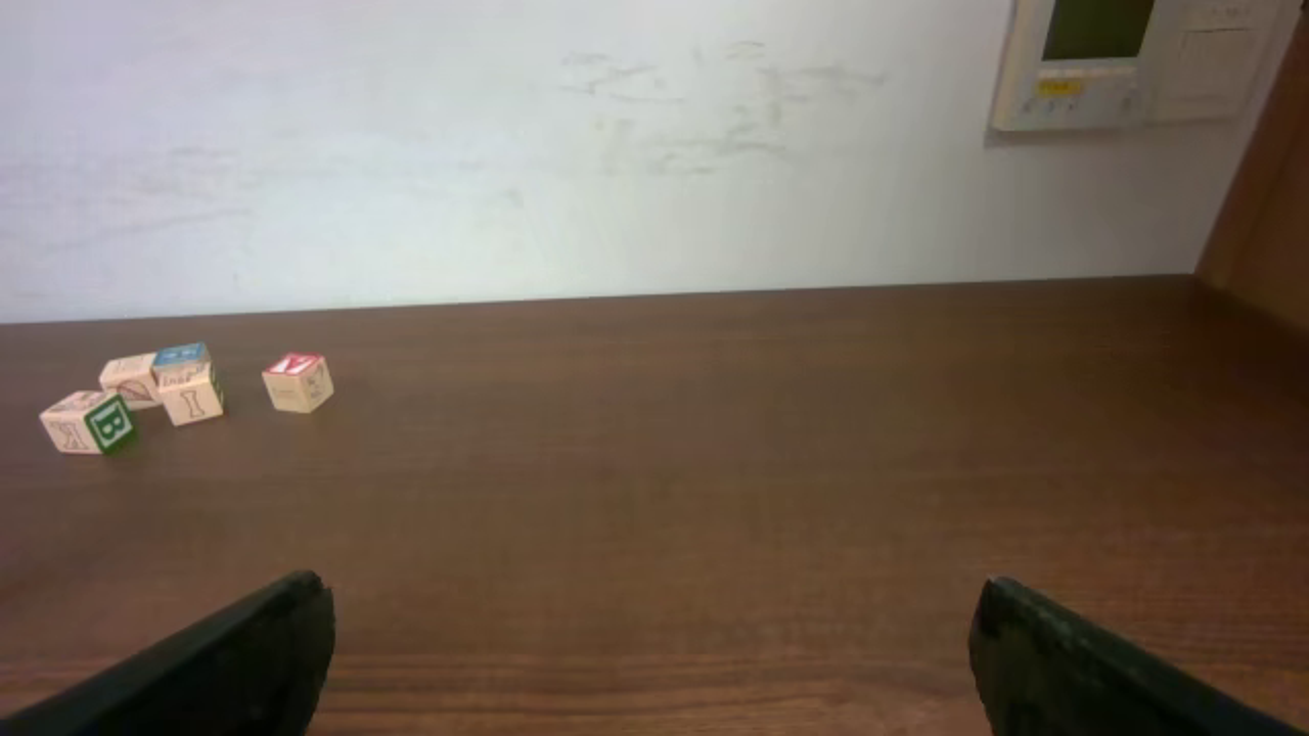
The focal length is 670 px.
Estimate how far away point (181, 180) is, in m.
0.573
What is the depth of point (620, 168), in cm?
58.0
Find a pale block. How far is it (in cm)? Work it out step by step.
Location: (125, 377)
Endpoints: (101, 383), (154, 380)
Size in pixels = sqrt((154 - 101)^2 + (383 - 380)^2) = 53 px
Physical size: about 3.5 cm
Distance = focal length * physical size / size in pixels = 670 * 3.5 / 53 = 44.2 cm
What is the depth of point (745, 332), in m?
0.567
